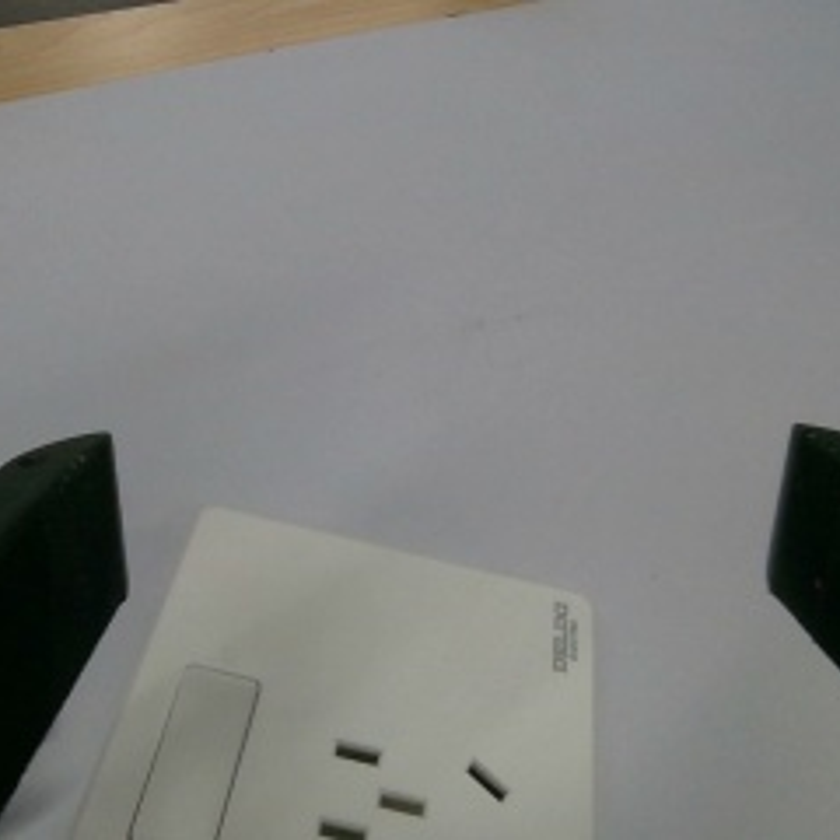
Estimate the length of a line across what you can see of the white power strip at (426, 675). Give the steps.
Physical size ≈ 8.5 cm
Edges: (138, 675), (589, 675)
Size in the image = 589 − 138 = 451 px
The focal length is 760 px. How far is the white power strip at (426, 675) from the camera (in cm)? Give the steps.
Distance = focal length × physical size / size in the image = 760 × 8.5 / 451 = 14.3 cm
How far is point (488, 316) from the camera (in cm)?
24.3
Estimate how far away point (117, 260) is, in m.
0.23
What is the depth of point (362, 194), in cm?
27.4
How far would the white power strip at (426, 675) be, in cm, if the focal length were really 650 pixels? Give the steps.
Distance = focal length × physical size / size in the image = 650 × 8.5 / 451 = 12.3 cm
